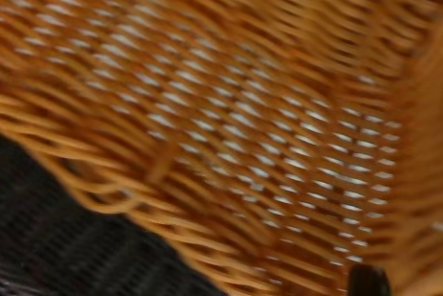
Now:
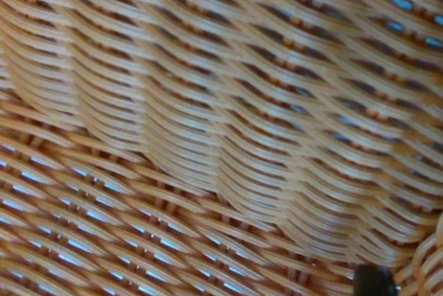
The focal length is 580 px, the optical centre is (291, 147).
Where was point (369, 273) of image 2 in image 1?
on the gripper
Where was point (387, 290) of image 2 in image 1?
on the gripper
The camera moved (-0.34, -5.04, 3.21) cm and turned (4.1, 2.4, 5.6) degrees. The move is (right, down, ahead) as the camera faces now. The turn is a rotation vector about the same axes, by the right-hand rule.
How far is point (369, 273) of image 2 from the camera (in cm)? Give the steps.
Match in image 1: it moves with the camera, so can't triangulate
Depth by eye ≈ 12.0 cm
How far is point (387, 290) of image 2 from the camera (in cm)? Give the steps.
Match in image 1: it moves with the camera, so can't triangulate
Depth by eye ≈ 11.3 cm
